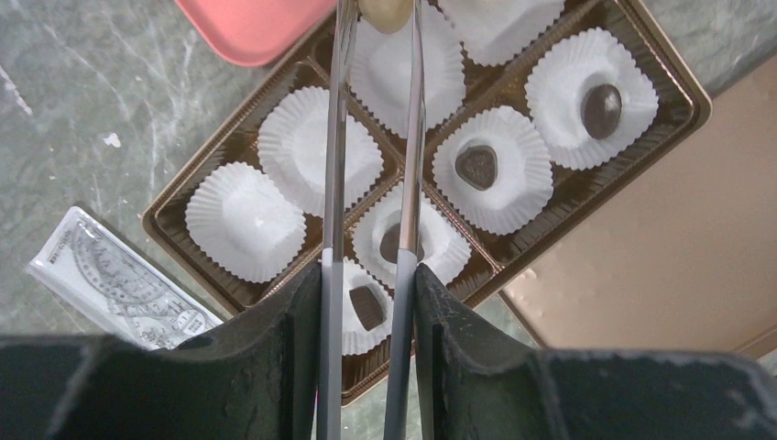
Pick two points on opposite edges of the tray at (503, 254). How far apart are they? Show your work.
Real span ≈ 12.0 cm
Edge pixels: (480, 66), (595, 207)
Span in the image = sqrt((595 - 480)^2 + (207 - 66)^2) = 182 px
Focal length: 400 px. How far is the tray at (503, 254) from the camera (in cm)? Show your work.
Depth = focal length * real span / span in the image = 400 * 12.0 / 182 = 26.4 cm
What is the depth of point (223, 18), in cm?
27.9
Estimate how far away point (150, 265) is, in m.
0.331
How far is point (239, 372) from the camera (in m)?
0.061
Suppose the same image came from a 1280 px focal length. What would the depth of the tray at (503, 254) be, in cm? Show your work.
Depth = focal length * real span / span in the image = 1280 * 12.0 / 182 = 84.4 cm
